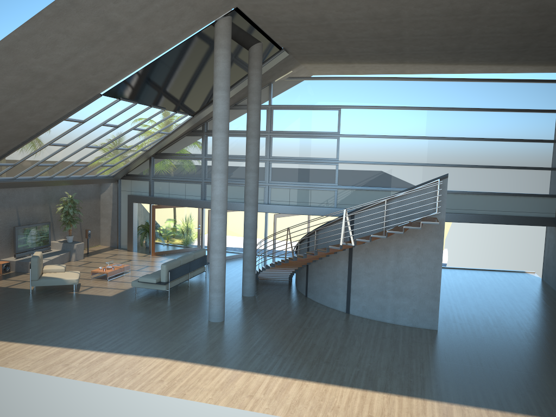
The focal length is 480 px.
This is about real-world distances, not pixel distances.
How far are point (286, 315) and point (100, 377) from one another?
494 centimetres

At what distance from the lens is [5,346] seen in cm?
940

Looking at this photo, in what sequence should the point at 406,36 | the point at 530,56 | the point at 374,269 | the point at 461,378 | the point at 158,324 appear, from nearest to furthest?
1. the point at 461,378
2. the point at 158,324
3. the point at 374,269
4. the point at 406,36
5. the point at 530,56

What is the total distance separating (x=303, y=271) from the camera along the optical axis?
13872 mm

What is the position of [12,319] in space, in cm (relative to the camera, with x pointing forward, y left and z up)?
(1095, 603, -252)

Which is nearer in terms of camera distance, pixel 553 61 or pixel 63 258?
pixel 553 61

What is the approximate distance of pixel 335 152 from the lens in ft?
54.4

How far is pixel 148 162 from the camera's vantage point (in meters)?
19.0

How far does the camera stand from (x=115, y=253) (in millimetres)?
18926

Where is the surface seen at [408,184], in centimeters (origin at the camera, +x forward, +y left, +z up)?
(1633, -443, 82)

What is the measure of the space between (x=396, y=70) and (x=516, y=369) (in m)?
11.1

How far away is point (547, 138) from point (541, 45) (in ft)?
13.1

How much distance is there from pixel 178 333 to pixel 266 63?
834cm

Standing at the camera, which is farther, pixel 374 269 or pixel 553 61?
pixel 553 61

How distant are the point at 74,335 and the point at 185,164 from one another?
366 inches

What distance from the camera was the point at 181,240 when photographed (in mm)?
19488

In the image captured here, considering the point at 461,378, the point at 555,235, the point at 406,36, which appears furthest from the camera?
the point at 555,235

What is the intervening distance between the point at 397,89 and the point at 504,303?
7.52 meters

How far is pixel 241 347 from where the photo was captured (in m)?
9.78

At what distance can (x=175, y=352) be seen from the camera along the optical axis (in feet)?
30.9

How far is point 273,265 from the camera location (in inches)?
502

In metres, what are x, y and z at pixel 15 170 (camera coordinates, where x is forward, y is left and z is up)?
(13.74, 7.49, 1.08)
